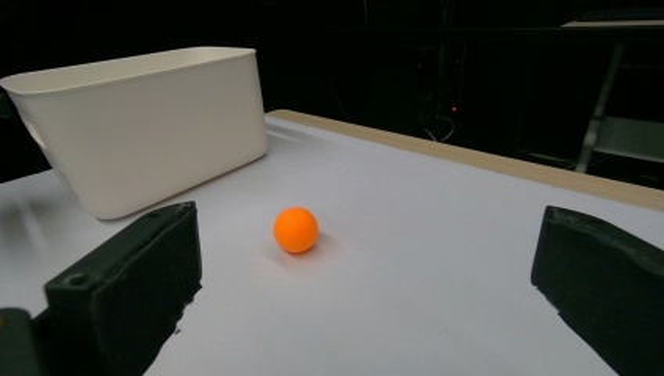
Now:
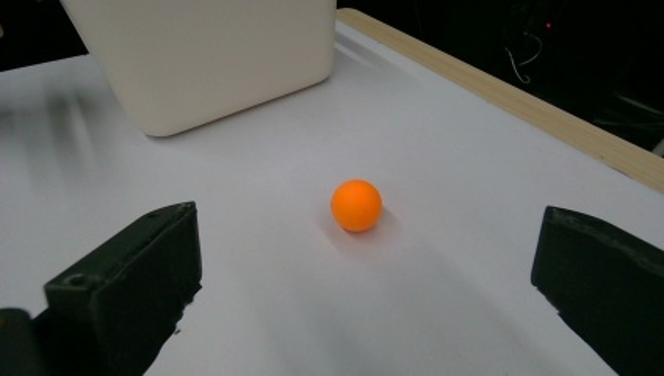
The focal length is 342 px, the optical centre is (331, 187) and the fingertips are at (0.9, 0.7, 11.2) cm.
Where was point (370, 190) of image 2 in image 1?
[307, 214]
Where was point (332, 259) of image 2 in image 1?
[281, 279]
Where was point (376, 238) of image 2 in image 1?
[319, 256]
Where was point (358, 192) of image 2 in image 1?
[297, 216]
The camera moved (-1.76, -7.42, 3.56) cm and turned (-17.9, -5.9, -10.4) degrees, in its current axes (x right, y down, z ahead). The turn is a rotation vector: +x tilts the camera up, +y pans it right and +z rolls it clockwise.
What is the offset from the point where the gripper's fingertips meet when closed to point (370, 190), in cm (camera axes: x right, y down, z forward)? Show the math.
In image 1: (307, 214)
Lens distortion: small
Corrected for the turn = (307, 214) rotated by (17.9, 5.9, 10.4) degrees = (348, 104)
Shift in y = 104 − 190 = -86 px
Pixels from centre = 104 − 187 = -83 px
Depth = (focal length × move down − pixels from centre × move ahead) ÷ shift = (342 × (-7.42) − (-83) × 3.56) ÷ (-86) = (-2537.64 − (-295.48)) ÷ (-86) = -2242.16 ÷ (-86) = 26.1 cm
Right of the camera = (x − centre x) × depth ÷ focal length = (370 − 331) × 26.1 ÷ 342 = 3.0 cm
Down from the camera = (y − centre y) × depth ÷ focal length = (190 − 187) × 26.1 ÷ 342 = 0.2 cm
Offset = (right, down, depth) − fingertips = (3.0, 0.2, 26.1) − (0.9, 0.7, 11.2) = (2.1, -0.5, 14.9) cm
Between the fingers? no
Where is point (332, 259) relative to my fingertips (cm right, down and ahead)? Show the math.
In image 1: (281, 279)
Lens distortion: small
Corrected for the turn = (281, 279) rotated by (17.9, 5.9, 10.4) degrees = (312, 163)
Shift in y = 163 − 259 = -96 px
Pixels from centre = 163 − 187 = -24 px
Depth = (focal length × move down − pixels from centre × move ahead) ÷ shift = (342 × (-7.42) − (-24) × 3.56) ÷ (-96) = (-2537.64 − (-85.44)) ÷ (-96) = -2452.2 ÷ (-96) = 25.5 cm
Right of the camera = (x − centre x) × depth ÷ focal length = (332 − 331) × 25.5 ÷ 342 = 0.1 cm
Down from the camera = (y − centre y) × depth ÷ focal length = (259 − 187) × 25.5 ÷ 342 = 5.4 cm
Offset = (right, down, depth) − fingertips = (0.1, 5.4, 25.5) − (0.9, 0.7, 11.2) = (-0.8, 4.7, 14.3) cm
Between the fingers? no
